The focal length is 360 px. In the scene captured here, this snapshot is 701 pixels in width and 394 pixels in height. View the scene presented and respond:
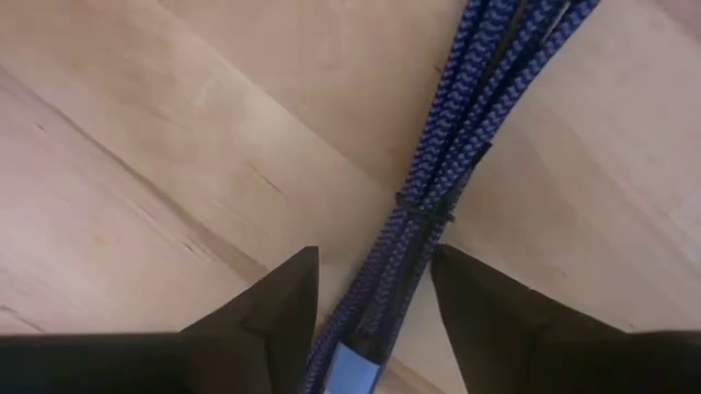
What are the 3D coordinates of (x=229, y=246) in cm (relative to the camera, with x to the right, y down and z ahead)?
(-3.8, 1.5, 11.5)

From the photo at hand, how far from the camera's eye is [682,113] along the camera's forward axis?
93mm

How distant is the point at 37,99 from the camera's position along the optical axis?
0.355ft

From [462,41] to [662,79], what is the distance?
0.055m

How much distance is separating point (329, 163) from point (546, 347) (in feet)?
0.230

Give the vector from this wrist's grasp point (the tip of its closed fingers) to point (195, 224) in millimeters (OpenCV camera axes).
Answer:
(-59, -10, 5)

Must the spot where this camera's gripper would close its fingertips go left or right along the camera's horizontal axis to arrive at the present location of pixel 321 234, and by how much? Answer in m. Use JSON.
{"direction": "left", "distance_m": 0.019}

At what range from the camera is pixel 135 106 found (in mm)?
106

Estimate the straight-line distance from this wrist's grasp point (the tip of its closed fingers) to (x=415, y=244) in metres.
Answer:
0.016

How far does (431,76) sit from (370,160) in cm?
2.8

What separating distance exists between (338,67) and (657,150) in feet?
0.295

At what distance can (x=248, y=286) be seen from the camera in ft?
0.387

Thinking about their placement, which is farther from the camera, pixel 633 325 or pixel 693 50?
pixel 633 325

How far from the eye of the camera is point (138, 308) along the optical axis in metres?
0.125

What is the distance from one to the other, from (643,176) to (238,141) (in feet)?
0.380

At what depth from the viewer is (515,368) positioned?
66 millimetres

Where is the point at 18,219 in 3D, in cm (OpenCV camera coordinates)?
(-11.2, 0.7, 12.0)

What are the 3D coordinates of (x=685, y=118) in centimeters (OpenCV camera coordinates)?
(8.9, -2.1, 9.3)

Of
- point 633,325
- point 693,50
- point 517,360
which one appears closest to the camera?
point 517,360

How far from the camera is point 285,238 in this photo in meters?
0.113

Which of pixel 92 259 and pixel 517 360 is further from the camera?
pixel 92 259

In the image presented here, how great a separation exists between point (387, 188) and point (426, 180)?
0.016 meters

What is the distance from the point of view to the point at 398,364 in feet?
0.396

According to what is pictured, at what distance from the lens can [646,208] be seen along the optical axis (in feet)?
0.328

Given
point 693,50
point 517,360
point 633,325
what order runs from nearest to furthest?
point 517,360, point 693,50, point 633,325

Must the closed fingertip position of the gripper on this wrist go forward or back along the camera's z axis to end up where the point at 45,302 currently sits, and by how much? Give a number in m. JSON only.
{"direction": "forward", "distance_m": 0.019}
